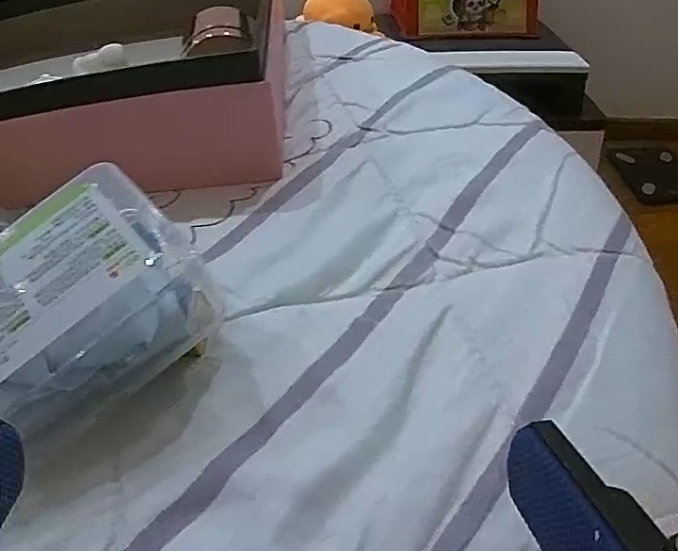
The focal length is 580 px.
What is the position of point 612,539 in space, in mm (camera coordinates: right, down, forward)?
(42, 39, 74)

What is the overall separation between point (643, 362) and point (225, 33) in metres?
0.230

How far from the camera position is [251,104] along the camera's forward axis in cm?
22.3

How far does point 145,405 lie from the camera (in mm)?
159

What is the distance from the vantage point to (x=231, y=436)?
0.151 meters

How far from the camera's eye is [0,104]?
0.211 meters

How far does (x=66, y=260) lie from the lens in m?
0.146

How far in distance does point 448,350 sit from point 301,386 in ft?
0.145

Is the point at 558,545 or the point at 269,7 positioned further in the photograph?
the point at 269,7

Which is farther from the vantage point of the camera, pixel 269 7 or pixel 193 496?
pixel 269 7

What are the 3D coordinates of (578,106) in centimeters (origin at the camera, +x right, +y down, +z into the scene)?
(52.8, -35.7, 115.1)

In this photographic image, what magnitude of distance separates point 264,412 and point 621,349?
4.30 inches

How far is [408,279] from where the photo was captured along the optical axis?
0.192 metres

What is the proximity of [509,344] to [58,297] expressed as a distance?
129 mm

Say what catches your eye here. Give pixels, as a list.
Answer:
- clear plastic pack (56,305)

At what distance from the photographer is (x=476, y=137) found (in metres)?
0.260

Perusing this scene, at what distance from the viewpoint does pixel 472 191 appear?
0.227 metres
